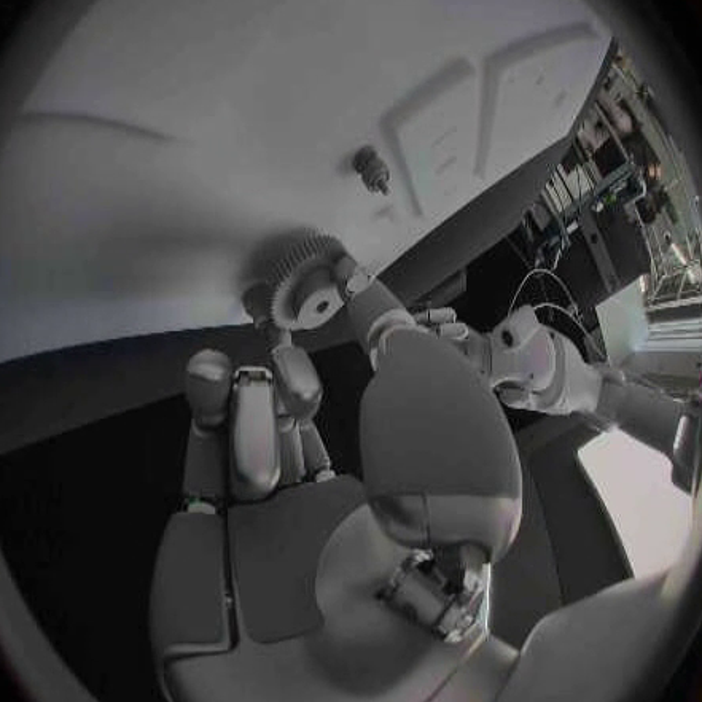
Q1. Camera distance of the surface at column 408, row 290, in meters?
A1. 0.455 m

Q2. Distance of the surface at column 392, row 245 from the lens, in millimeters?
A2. 210 mm

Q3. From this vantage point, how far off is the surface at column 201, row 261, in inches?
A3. 3.6 in

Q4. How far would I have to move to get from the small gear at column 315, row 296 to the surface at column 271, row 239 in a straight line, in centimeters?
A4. 3.8 cm

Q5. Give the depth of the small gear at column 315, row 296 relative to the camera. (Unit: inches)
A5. 4.9 in

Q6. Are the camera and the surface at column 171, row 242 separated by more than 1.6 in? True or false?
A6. True

